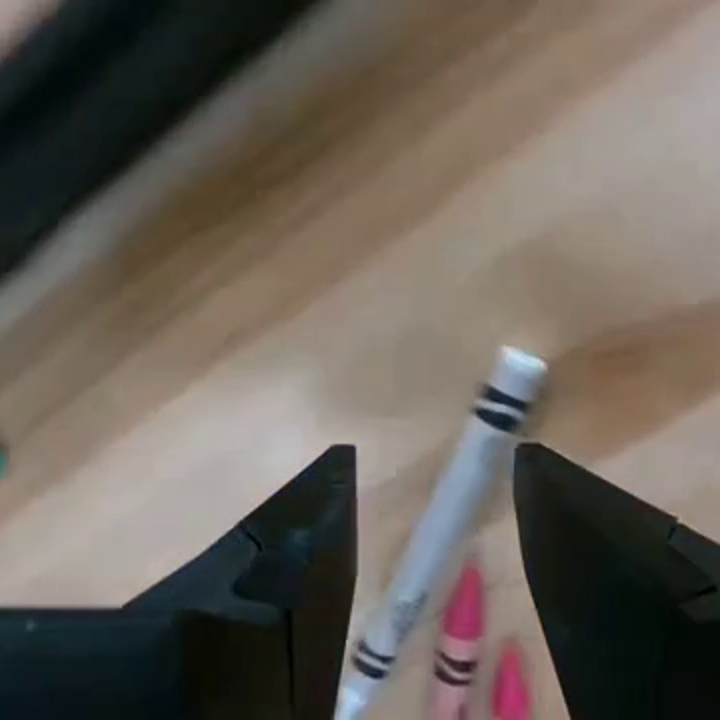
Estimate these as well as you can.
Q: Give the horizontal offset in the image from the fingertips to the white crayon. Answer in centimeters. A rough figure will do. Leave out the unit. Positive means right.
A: +1
